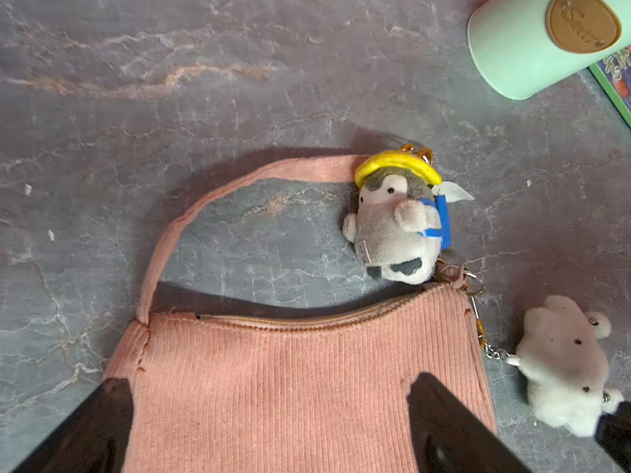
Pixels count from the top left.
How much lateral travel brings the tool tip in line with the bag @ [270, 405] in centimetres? I'd say 0.1 centimeters right.
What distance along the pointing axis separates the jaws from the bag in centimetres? Around 7.3 centimeters to go.
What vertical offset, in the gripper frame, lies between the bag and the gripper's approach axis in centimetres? That's 11.4 centimeters down, gripper frame.
